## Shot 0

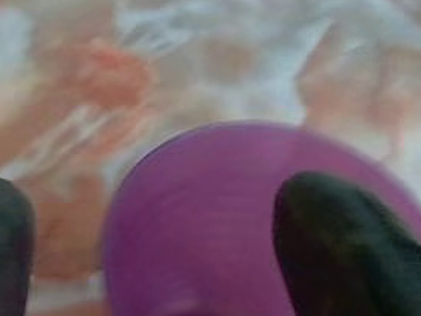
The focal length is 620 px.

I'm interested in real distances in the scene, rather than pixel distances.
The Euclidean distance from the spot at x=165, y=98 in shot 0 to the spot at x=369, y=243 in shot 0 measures 0.189 m.
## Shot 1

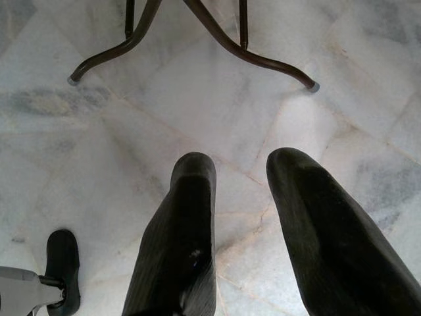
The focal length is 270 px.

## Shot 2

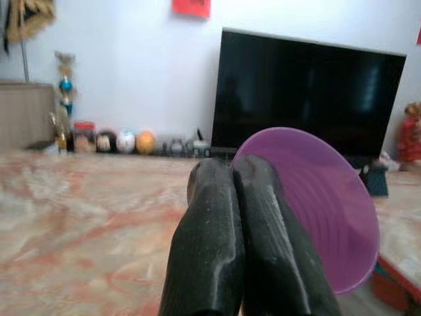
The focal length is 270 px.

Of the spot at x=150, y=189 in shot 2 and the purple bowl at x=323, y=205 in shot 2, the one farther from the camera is the spot at x=150, y=189 in shot 2.
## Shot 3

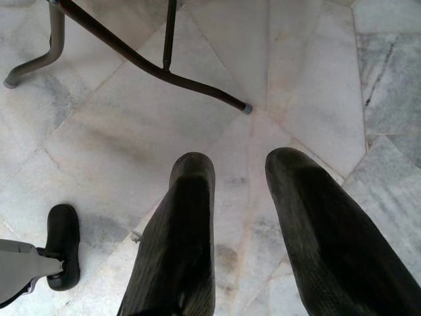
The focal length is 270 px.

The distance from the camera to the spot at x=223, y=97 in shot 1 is 0.676 m.
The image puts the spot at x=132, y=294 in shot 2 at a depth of 0.324 m.
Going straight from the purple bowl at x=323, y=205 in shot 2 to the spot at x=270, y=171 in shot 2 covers 0.071 m.
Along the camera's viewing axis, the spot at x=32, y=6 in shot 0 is 0.285 m out.
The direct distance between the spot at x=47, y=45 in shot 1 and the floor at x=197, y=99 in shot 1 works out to 0.431 m.
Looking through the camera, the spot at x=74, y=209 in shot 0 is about 0.220 m away.
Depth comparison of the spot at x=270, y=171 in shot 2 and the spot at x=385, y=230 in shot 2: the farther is the spot at x=385, y=230 in shot 2.
